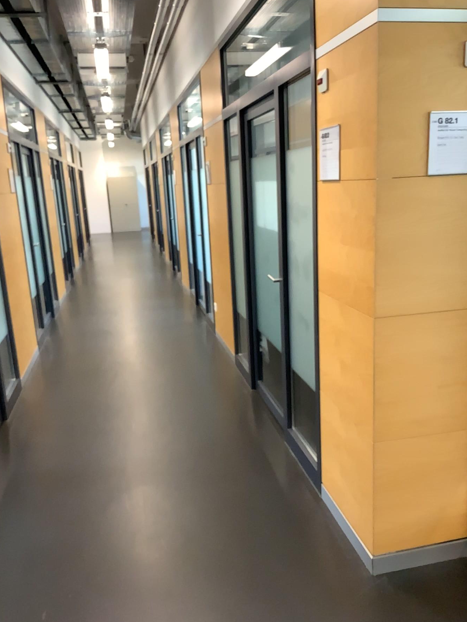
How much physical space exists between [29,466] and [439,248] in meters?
2.58

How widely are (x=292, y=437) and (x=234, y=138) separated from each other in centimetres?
221

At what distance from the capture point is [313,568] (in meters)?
2.33

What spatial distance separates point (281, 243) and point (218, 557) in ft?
5.34

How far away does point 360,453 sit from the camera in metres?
2.28

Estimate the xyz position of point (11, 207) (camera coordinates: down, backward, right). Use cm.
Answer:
(-83, -452, -178)

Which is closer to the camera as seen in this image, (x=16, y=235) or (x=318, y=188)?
(x=318, y=188)

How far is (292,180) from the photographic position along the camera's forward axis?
120 inches

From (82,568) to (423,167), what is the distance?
2.12 metres

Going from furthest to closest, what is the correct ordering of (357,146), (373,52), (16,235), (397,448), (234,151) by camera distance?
1. (16,235)
2. (234,151)
3. (397,448)
4. (357,146)
5. (373,52)

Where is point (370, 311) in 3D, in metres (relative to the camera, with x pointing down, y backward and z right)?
(0.00, -2.13, 0.52)

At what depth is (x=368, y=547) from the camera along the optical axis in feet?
7.65

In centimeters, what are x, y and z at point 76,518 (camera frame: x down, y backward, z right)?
(102, -277, -77)

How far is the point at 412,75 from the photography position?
1915mm

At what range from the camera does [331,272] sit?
2.32 metres

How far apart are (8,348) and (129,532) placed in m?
2.12

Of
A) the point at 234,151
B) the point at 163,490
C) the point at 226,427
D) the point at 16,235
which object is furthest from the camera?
the point at 16,235

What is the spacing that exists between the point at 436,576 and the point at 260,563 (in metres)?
0.71

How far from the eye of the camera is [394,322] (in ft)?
6.93

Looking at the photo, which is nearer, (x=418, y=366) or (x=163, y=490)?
(x=418, y=366)

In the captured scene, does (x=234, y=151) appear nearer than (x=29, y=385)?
Yes

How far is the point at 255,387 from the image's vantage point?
14.5 feet

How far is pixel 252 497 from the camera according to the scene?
2.89 metres
